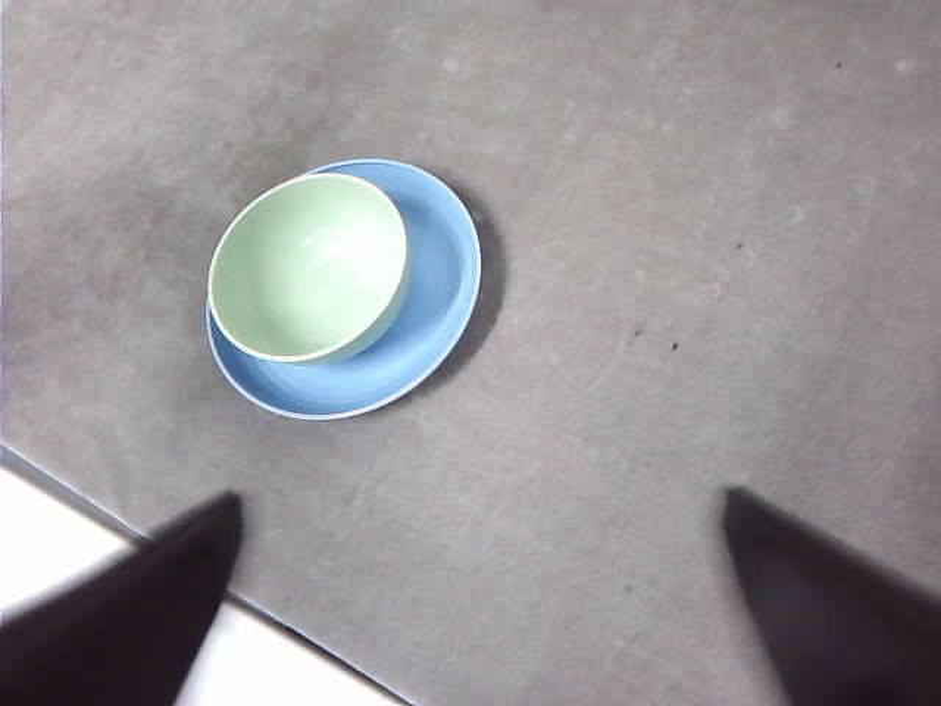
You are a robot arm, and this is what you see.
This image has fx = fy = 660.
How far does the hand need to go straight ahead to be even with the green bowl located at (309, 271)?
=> 37cm.
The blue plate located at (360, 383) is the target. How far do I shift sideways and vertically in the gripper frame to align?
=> 8cm left, 11cm down.
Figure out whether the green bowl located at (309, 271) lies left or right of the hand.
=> Left.
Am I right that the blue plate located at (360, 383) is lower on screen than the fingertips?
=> No.
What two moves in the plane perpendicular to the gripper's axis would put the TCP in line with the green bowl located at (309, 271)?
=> 13cm left, 5cm down.
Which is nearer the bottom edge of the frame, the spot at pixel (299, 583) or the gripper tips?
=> The spot at pixel (299, 583).
